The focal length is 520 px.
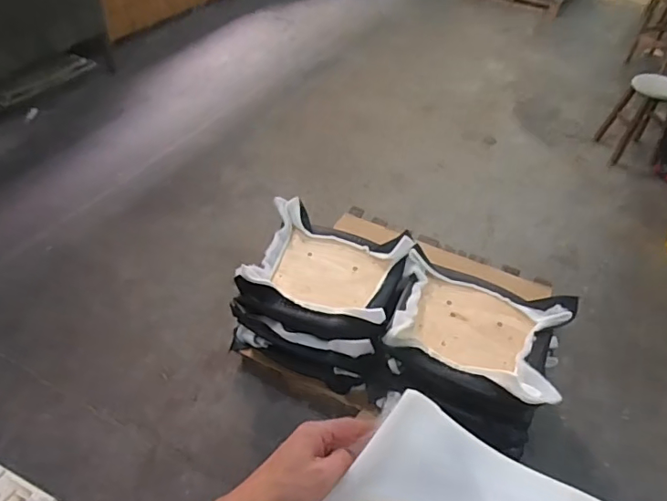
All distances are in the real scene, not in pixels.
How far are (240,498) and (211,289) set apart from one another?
1.720 meters

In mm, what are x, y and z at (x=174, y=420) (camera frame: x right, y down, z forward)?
(-543, 581, 1739)

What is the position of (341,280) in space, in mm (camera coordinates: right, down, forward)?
(27, 103, 1728)

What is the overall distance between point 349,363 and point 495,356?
0.440m

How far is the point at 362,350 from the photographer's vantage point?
5.186 ft

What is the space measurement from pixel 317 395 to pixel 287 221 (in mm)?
626

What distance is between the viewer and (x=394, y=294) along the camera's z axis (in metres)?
1.698

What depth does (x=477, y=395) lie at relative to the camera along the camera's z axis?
151.1cm

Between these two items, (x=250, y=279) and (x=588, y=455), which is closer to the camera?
(x=250, y=279)

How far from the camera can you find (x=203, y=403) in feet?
5.970

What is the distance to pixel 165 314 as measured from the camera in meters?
2.096

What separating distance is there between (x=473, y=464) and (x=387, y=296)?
1.149m

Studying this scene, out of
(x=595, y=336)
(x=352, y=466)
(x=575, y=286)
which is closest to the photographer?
(x=352, y=466)

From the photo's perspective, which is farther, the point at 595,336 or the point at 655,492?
the point at 595,336

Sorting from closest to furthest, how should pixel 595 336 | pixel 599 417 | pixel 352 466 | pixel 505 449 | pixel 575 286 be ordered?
1. pixel 352 466
2. pixel 505 449
3. pixel 599 417
4. pixel 595 336
5. pixel 575 286

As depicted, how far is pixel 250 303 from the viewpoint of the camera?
1.678 m

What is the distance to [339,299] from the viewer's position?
1669 millimetres

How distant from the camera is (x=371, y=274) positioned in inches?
69.01

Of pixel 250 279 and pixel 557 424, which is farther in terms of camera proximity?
pixel 557 424

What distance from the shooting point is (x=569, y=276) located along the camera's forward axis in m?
2.533

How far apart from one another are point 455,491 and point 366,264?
1256 mm

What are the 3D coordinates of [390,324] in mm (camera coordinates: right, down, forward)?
(168, 222, 1536)

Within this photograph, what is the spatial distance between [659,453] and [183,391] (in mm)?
1729
